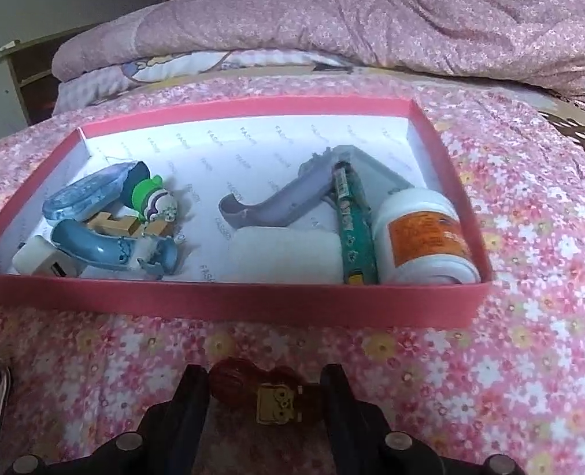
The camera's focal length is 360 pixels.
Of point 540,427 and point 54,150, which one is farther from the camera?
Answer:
point 54,150
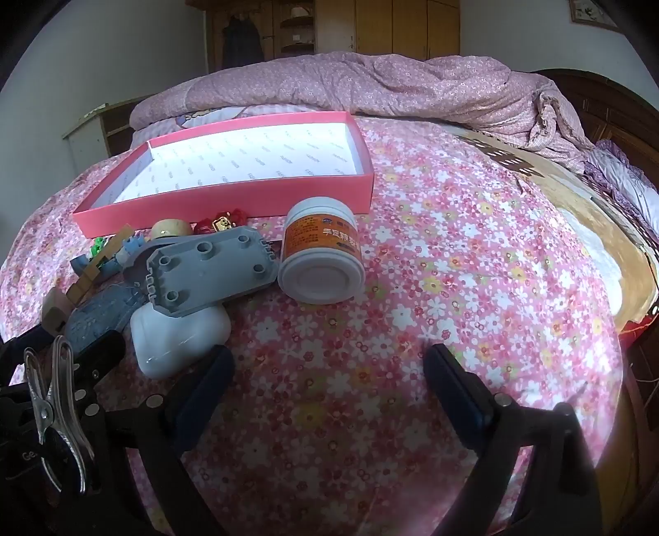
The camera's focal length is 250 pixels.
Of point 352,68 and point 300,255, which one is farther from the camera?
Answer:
point 352,68
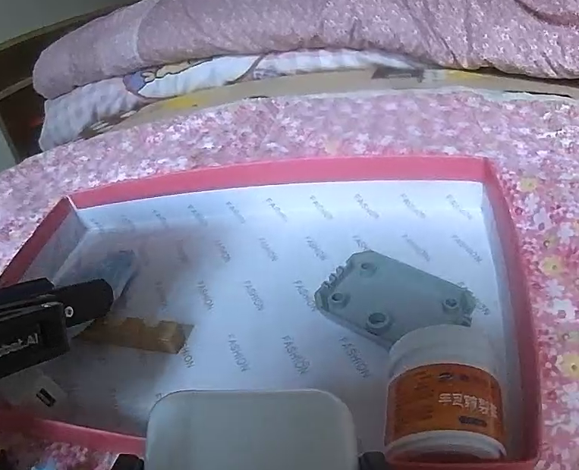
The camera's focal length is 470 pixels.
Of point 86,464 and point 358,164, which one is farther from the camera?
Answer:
point 358,164
